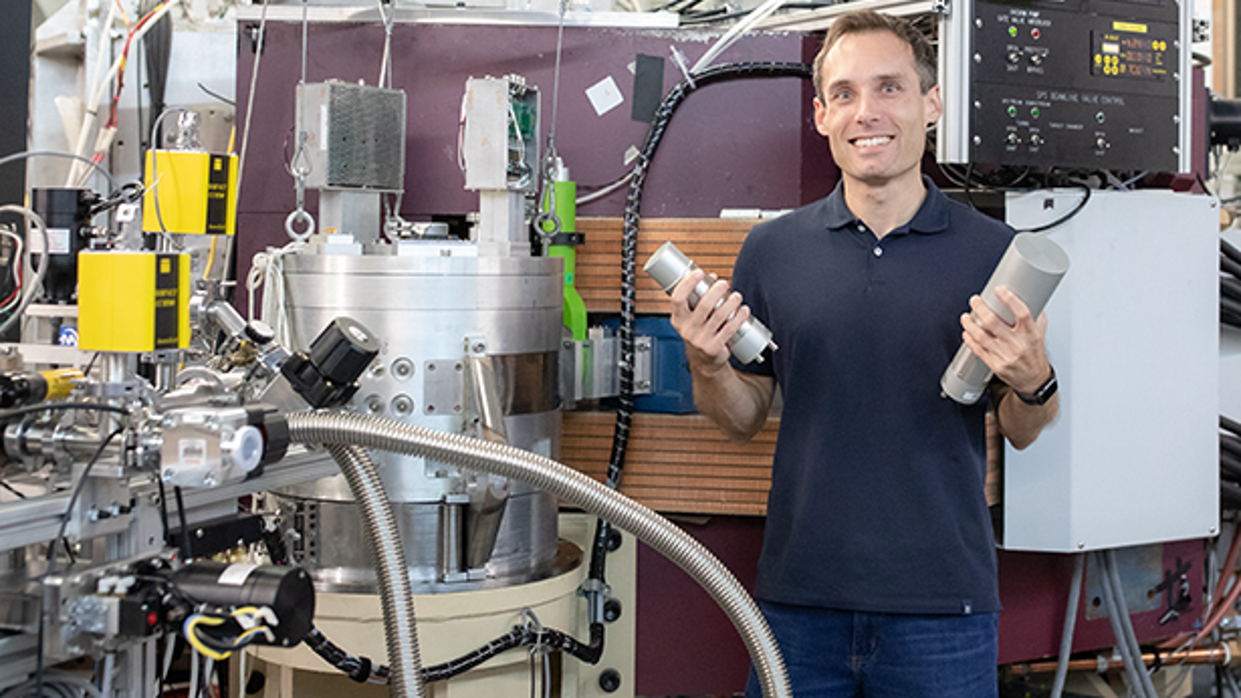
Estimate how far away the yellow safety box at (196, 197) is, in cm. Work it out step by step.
Edge pixels: (143, 193), (237, 193)
Actual span ~ 11.1 cm
Span in pixels = 237 - 143 = 94 px
Focal length ~ 1300 px
Depth = focal length * actual span / span in pixels = 1300 * 11.1 / 94 = 153.5 cm
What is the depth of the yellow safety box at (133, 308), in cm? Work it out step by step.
Edge pixels: (77, 301), (190, 301)
Actual span ~ 11.4 cm
Span in pixels = 190 - 77 = 113 px
Depth = focal length * actual span / span in pixels = 1300 * 11.4 / 113 = 131.2 cm
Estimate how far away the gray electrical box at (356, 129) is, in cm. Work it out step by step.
Edge pixels: (297, 135), (404, 135)
Actual span ~ 16.7 cm
Span in pixels = 404 - 297 = 107 px
Depth = focal length * actual span / span in pixels = 1300 * 16.7 / 107 = 202.9 cm
